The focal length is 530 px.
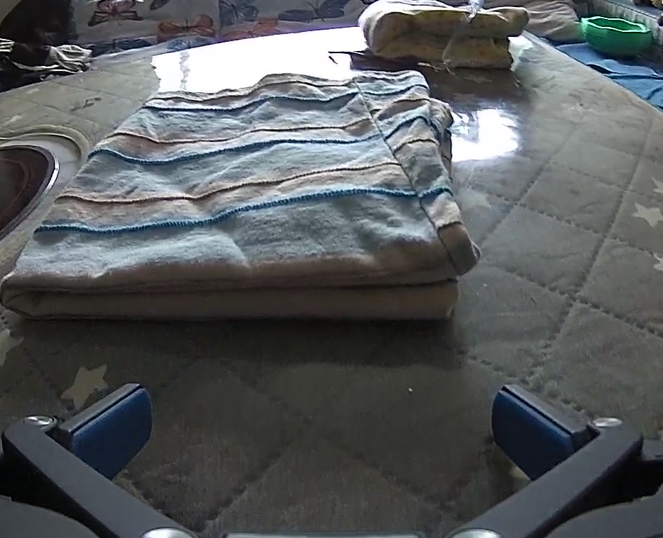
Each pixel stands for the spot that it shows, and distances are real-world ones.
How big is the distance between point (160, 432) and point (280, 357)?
0.169 feet

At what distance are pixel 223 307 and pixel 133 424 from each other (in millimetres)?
85

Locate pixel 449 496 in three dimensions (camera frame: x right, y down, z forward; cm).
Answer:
(3.4, 6.6, 14.1)

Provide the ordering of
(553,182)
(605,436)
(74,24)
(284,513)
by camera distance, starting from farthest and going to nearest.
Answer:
(74,24)
(553,182)
(284,513)
(605,436)

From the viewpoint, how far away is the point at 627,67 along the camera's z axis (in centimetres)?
141.0

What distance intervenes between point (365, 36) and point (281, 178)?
11.95 inches

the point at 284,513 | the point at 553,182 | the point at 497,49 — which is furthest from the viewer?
the point at 497,49

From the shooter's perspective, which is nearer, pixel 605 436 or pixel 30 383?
pixel 605 436

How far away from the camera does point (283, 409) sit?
171 millimetres

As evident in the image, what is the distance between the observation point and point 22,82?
1.391 m

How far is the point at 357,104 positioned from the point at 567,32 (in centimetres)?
179.1

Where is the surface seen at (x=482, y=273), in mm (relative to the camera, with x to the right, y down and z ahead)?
(64, 2, 219)

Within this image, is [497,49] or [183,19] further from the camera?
[183,19]

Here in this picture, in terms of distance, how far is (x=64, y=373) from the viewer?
18.8 cm

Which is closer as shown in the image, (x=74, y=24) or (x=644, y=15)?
(x=644, y=15)

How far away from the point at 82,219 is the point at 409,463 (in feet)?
0.617

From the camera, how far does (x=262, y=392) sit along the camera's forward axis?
6.98 inches

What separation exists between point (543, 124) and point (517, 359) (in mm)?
230

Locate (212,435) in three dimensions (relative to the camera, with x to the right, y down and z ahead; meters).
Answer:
(-0.039, 0.055, 0.164)

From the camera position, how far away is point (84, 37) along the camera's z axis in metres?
1.687

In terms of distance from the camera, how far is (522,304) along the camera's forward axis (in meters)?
0.203

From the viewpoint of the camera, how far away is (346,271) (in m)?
0.185

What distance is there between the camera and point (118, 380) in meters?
0.184
